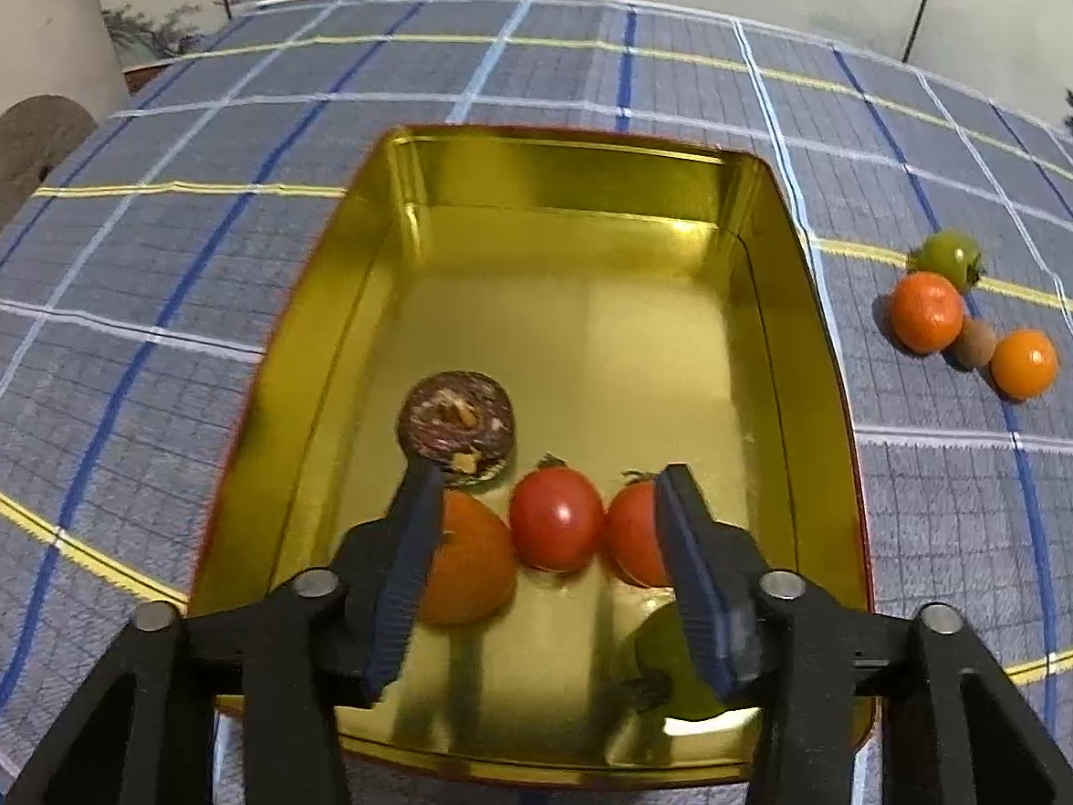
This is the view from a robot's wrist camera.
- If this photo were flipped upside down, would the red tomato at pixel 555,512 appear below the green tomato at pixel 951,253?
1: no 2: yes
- 1
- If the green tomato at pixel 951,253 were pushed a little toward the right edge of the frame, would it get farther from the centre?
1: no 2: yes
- 2
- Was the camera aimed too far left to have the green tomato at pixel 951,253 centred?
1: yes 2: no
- 1
